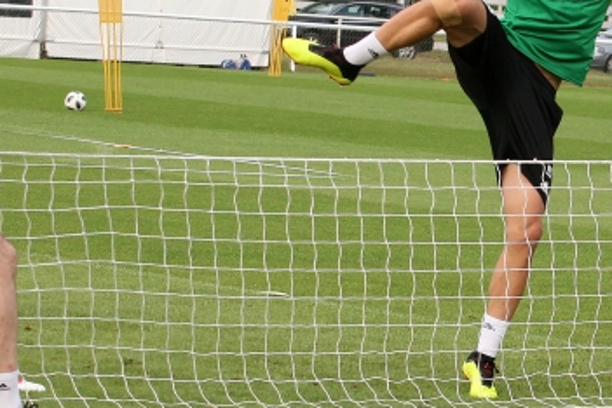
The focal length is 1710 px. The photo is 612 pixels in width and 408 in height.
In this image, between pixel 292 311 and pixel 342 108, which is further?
pixel 342 108

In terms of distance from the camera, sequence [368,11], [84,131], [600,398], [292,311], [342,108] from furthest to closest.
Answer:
1. [368,11]
2. [342,108]
3. [84,131]
4. [292,311]
5. [600,398]

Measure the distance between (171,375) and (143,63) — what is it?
1022 inches

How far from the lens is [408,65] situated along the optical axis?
3764cm

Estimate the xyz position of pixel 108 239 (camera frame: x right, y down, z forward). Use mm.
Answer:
(-1266, 230, 10979)

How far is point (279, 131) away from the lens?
768 inches

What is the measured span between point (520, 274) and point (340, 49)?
1.44 meters

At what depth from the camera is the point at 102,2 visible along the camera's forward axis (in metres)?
22.3

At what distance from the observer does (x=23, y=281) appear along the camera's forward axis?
30.5 feet

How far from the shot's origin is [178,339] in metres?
7.99

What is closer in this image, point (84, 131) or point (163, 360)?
point (163, 360)

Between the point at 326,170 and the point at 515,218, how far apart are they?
345 inches

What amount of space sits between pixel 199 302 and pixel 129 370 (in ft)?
5.53

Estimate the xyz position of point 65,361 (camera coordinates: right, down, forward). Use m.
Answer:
(-1.04, 0.68, 7.41)

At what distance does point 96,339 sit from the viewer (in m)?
7.93

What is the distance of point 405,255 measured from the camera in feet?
37.3

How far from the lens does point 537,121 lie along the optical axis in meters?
7.67

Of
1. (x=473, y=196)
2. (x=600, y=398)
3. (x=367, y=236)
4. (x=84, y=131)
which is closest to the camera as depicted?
(x=600, y=398)

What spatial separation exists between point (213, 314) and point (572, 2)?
7.84 ft

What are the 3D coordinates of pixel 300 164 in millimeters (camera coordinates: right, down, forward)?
(-48, -362, 15779)

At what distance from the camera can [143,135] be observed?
1821cm

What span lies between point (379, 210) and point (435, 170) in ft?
11.4

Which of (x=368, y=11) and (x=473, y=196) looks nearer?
(x=473, y=196)
